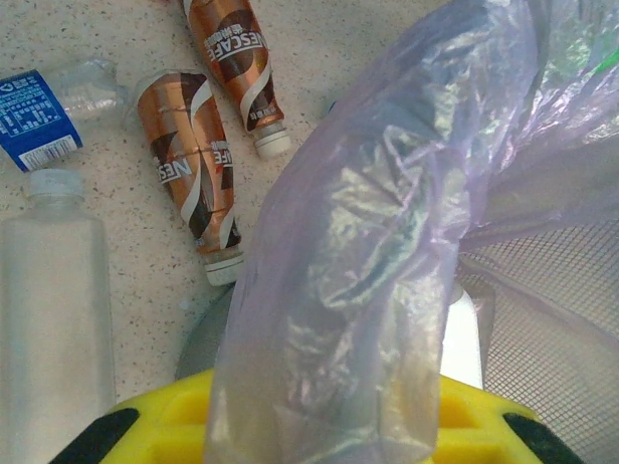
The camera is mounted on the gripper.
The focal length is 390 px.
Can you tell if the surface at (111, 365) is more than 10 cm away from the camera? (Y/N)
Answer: Y
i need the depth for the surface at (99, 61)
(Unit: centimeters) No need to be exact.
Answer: 27 cm
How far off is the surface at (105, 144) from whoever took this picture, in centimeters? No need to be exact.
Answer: 31 cm
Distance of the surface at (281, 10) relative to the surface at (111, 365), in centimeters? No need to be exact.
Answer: 38 cm
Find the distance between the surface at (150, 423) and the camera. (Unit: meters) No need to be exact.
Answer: 0.06 m
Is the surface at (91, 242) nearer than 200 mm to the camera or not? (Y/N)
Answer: N
